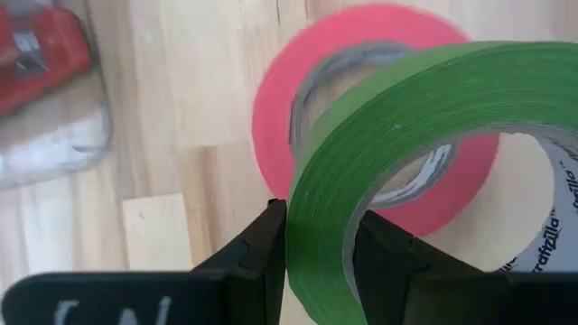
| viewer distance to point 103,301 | 3cm |
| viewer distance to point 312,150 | 9cm |
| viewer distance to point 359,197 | 9cm |
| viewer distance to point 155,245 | 18cm |
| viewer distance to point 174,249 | 18cm |
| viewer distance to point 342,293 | 10cm |
